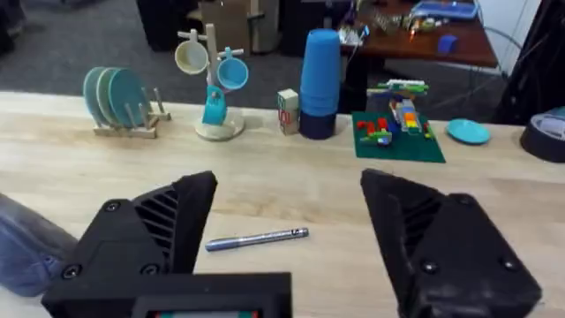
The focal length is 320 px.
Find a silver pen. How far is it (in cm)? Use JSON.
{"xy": [218, 244], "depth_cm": 43.4}
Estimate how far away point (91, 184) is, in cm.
53.8
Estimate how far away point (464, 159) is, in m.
0.589
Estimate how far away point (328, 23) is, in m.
3.077
